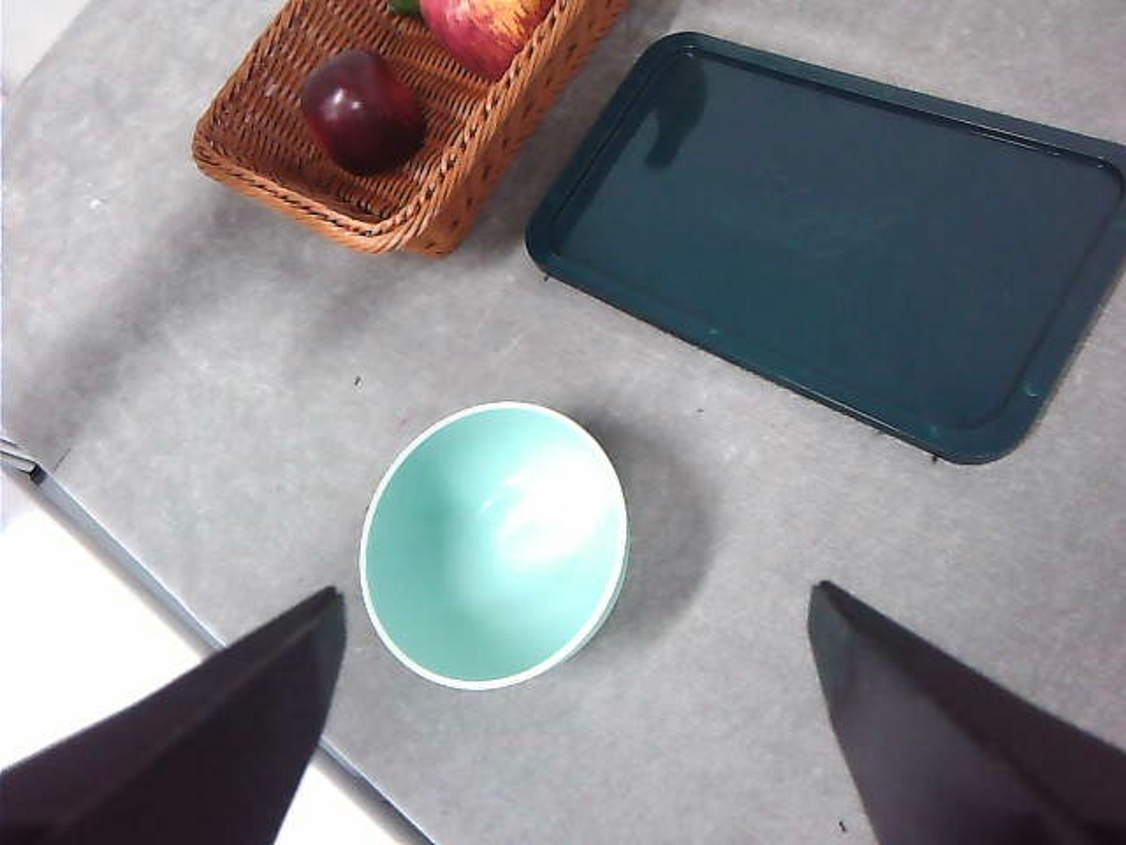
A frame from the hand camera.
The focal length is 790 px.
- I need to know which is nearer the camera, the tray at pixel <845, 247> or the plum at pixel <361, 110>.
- the tray
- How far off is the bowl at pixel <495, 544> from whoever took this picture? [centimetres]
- 38.7 centimetres
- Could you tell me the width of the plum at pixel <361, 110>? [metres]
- 0.061 metres
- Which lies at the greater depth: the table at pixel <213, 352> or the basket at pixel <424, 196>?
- the table
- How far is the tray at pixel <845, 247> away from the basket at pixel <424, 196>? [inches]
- 8.2 inches
